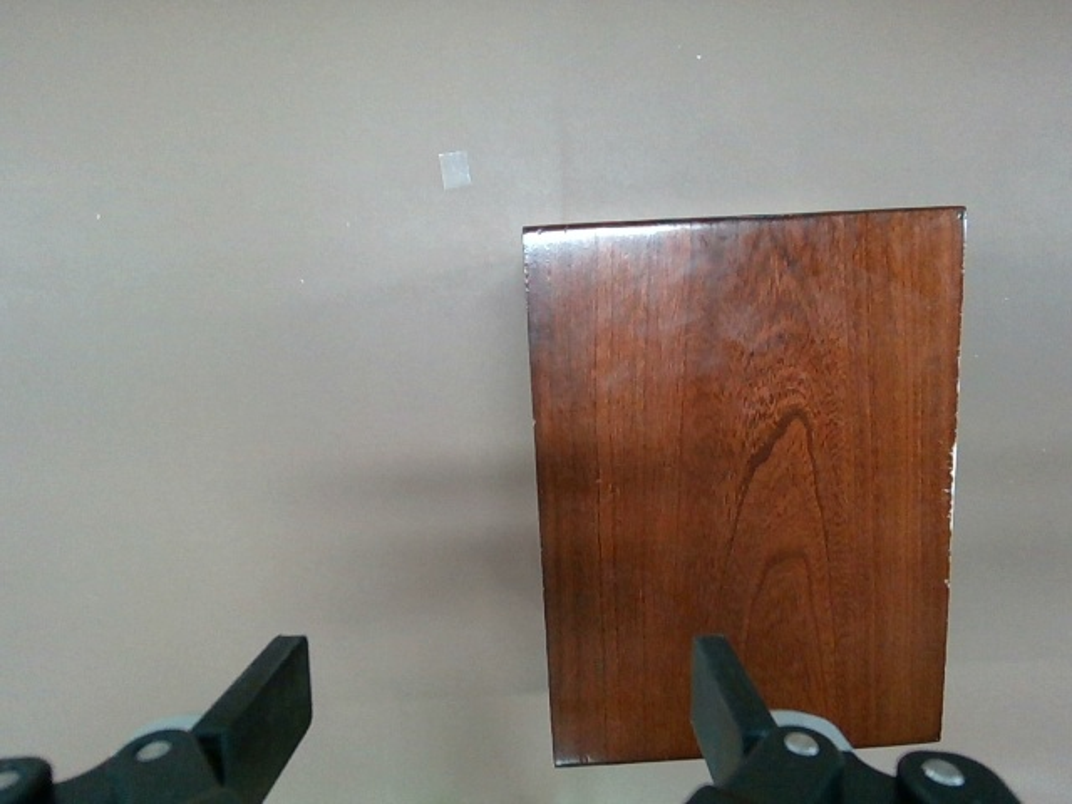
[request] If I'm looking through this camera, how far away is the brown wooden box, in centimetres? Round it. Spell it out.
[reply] Thirty-nine centimetres
